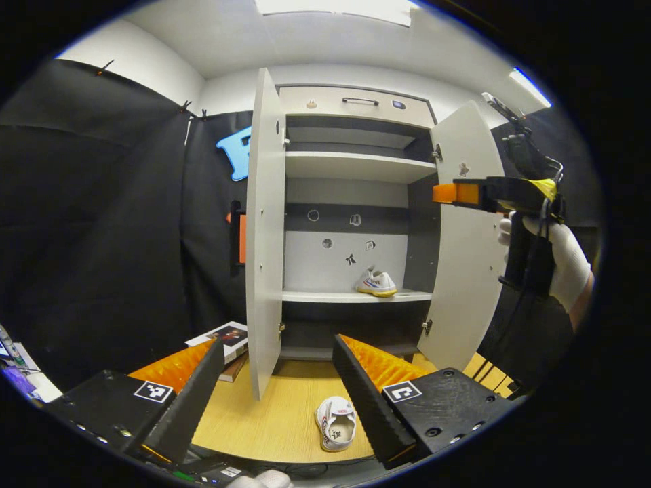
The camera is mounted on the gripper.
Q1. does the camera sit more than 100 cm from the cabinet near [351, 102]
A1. No

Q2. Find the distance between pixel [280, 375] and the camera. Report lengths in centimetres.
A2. Pixel [280, 375] sits about 55 cm away.

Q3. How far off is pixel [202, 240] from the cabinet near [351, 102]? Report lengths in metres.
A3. That's roughly 0.92 m.

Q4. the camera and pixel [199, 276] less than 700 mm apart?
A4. No

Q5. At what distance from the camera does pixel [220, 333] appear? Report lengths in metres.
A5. Its depth is about 0.67 m.

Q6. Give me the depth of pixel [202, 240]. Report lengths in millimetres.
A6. Estimated at 912 mm.

